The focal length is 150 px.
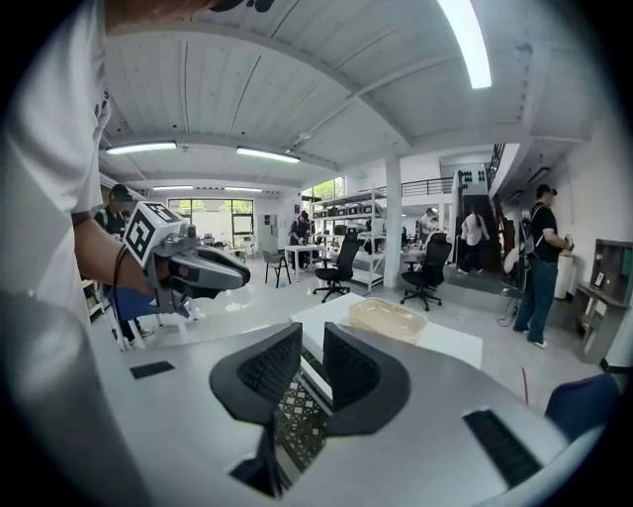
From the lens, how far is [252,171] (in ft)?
12.516

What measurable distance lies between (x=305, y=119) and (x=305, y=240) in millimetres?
2621

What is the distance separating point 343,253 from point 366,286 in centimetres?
92.6

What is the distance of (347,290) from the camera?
266.7 centimetres

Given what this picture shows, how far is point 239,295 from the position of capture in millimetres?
2579

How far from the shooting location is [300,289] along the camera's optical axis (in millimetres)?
2880

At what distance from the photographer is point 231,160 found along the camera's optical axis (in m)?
2.985

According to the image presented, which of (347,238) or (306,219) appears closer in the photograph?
(347,238)

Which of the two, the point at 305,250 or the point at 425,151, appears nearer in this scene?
the point at 425,151

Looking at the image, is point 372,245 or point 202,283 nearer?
point 202,283

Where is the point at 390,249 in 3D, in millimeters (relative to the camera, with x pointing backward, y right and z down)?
(-2706, 1420, -43)

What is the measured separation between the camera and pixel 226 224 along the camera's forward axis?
5.123 meters

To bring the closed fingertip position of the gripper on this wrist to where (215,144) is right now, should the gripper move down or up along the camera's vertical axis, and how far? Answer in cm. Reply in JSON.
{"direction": "up", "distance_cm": 190.9}

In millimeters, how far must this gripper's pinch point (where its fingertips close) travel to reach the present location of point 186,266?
170

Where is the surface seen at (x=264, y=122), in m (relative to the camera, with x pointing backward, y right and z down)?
(-1.858, -0.808, -2.024)

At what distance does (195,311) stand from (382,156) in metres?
4.373

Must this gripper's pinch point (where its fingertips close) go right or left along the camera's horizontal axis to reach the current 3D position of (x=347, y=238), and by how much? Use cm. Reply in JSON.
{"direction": "right", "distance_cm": 57.8}

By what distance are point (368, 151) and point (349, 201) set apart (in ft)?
3.927

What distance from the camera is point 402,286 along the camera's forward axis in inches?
108.54

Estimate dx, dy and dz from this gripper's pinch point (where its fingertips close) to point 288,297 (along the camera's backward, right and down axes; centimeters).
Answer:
(-246.8, -48.6, 76.8)

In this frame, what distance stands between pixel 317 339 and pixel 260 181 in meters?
4.900

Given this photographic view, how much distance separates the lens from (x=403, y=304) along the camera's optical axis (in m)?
2.137

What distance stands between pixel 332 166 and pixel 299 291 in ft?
10.151

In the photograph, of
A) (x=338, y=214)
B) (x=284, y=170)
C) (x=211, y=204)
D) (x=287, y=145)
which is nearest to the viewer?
(x=287, y=145)

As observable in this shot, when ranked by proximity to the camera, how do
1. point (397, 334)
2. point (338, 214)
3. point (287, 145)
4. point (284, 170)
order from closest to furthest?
point (397, 334) → point (287, 145) → point (338, 214) → point (284, 170)

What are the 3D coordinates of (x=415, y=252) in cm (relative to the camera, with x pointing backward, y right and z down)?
(-273.2, 203.3, 1.4)

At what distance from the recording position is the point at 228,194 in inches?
192.69
